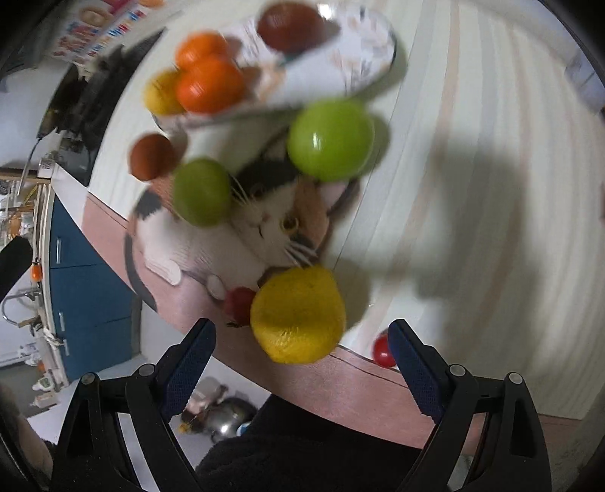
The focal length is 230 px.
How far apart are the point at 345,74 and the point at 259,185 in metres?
0.13

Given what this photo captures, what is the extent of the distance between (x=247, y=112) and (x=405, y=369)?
0.706ft

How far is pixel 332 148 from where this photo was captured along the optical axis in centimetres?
12.8

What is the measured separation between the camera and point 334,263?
0.587 ft

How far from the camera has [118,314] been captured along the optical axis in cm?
114.6

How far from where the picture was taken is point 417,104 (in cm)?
14.9

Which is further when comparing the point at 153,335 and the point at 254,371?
the point at 153,335

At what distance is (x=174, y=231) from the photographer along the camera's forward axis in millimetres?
228

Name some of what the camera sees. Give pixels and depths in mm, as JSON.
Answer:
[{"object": "yellow lemon", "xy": [298, 314], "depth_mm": 133}]

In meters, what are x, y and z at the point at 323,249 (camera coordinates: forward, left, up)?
(0.181, -0.017, 0.006)

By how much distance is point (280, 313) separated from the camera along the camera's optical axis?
0.14m

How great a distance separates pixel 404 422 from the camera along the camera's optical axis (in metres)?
0.16

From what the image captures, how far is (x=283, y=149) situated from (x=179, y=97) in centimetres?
11.9

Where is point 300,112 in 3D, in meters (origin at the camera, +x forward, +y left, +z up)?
(0.181, 0.001, 0.130)

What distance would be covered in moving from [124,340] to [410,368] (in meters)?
1.82

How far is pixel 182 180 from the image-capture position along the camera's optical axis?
16.2cm

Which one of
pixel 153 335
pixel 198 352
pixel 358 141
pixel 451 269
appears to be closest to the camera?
pixel 198 352
